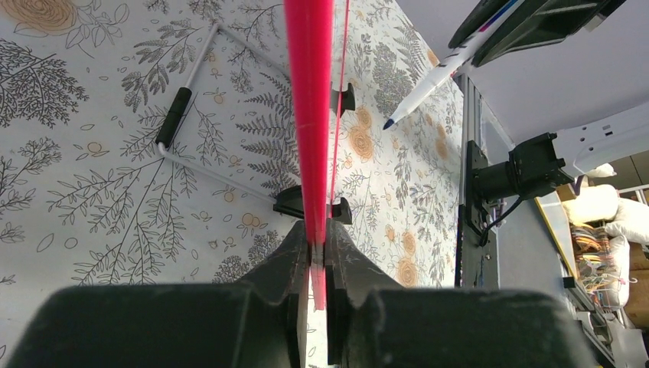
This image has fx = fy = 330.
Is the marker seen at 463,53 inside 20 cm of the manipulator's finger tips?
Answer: yep
